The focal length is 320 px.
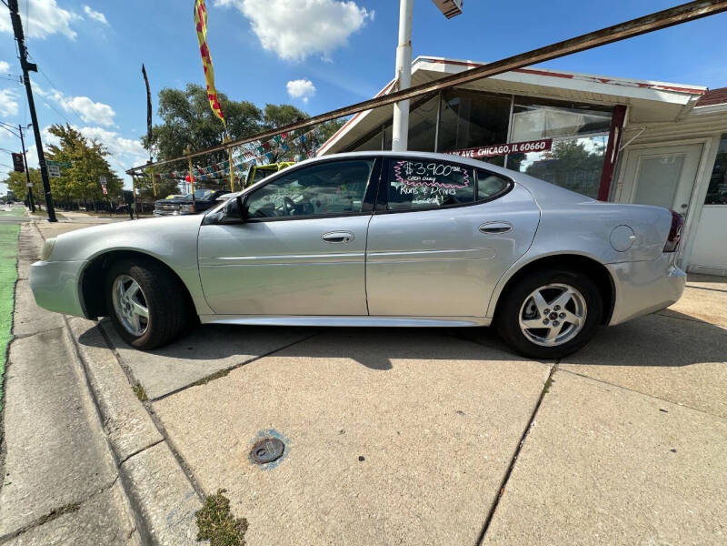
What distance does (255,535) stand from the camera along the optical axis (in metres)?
1.18

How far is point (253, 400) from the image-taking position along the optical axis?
6.38 ft

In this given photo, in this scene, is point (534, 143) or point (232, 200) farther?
point (534, 143)

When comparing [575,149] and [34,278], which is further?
[575,149]

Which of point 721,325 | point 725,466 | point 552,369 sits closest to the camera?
point 725,466

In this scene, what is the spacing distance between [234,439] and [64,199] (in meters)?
52.3

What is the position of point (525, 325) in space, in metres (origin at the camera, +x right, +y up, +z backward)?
(1.22, -0.39, -2.38)

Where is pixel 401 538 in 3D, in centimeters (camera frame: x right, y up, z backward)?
(14, -98, -117)

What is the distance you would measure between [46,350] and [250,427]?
2225 mm

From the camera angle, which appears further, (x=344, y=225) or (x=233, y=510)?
(x=344, y=225)

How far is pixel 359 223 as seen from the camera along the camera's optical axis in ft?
7.53

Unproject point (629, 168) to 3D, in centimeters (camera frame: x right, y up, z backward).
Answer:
(525, 205, -628)

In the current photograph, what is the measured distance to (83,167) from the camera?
25.6m

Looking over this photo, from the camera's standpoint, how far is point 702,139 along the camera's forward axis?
547 centimetres

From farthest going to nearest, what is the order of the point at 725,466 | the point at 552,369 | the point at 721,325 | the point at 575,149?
the point at 575,149 → the point at 721,325 → the point at 552,369 → the point at 725,466

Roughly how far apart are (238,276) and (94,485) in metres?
1.37

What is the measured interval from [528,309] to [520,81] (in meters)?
4.38

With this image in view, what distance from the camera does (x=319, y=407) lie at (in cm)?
189

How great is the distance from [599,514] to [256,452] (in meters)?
1.48

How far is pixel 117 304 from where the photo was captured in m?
2.62

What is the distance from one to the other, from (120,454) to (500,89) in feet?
22.7

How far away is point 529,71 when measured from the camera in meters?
4.89

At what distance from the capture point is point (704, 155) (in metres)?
5.49
